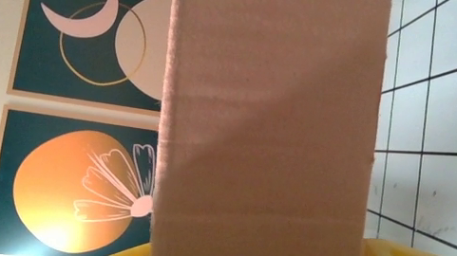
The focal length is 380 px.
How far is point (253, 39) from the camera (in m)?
0.073
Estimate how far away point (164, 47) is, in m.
0.843
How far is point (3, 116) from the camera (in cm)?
78.9
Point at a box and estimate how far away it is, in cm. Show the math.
Location: (265, 127)
Edges: (159, 137), (372, 159)
Span in pixels = sqrt((372 - 159)^2 + (159 - 137)^2) = 214 px
Real span ≈ 4.3 cm
Distance = focal length * real span / span in pixels = 380 * 4.3 / 214 = 7.6 cm
